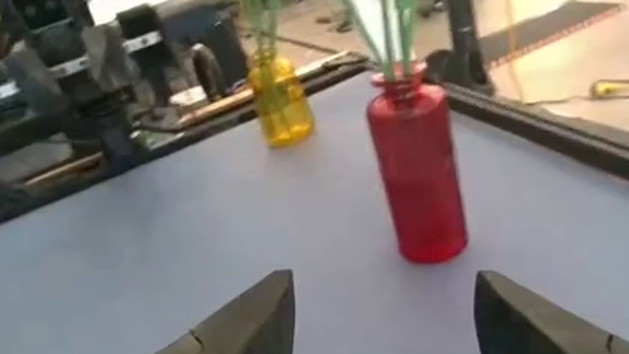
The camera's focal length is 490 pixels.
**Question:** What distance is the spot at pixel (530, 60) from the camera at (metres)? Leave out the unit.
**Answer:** 2.927

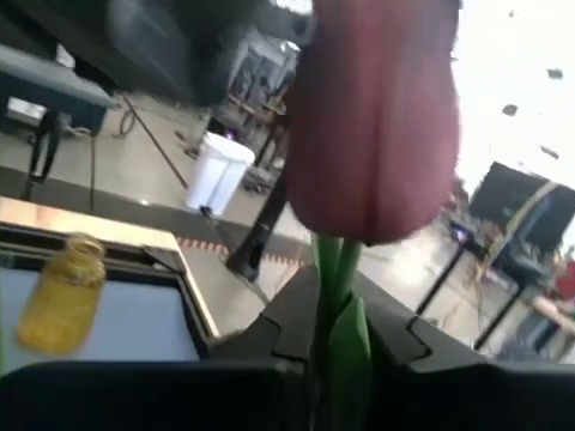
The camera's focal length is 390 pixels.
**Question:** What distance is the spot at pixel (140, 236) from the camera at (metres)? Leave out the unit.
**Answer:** 0.654

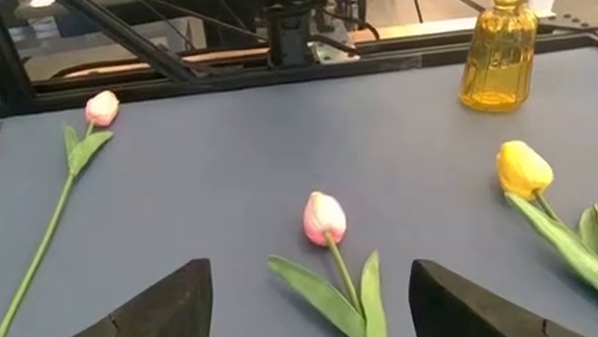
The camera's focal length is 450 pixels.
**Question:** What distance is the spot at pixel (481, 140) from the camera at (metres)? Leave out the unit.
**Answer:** 0.436

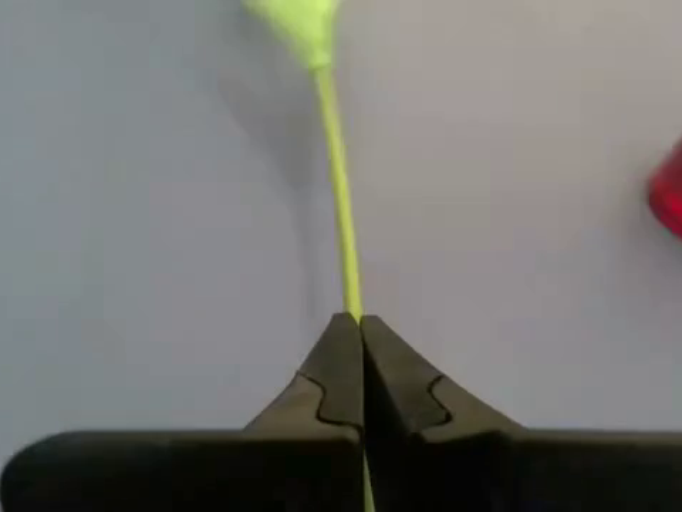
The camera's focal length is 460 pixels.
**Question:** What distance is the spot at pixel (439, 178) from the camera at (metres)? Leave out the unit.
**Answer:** 0.210

